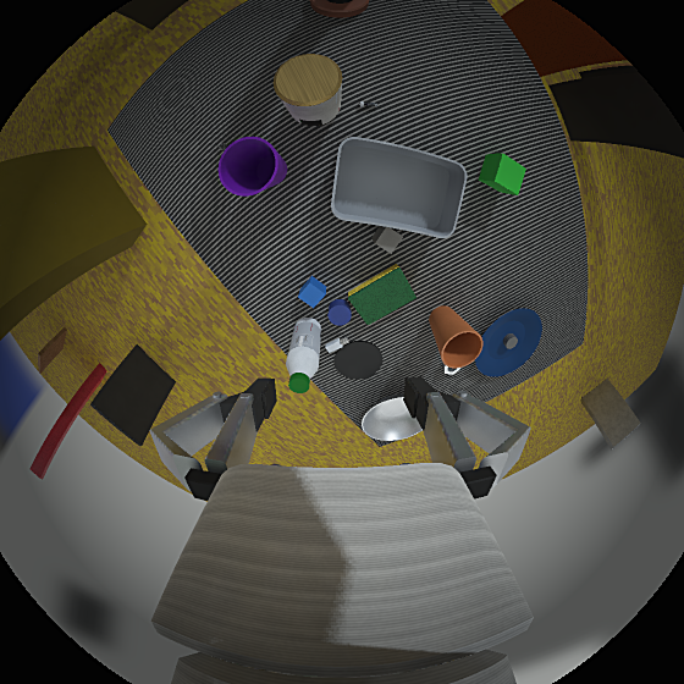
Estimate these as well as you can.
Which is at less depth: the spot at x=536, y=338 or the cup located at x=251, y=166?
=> cup located at x=251, y=166
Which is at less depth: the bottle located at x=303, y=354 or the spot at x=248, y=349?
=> bottle located at x=303, y=354
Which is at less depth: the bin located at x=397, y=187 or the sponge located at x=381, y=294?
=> bin
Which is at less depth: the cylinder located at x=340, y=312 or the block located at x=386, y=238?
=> block
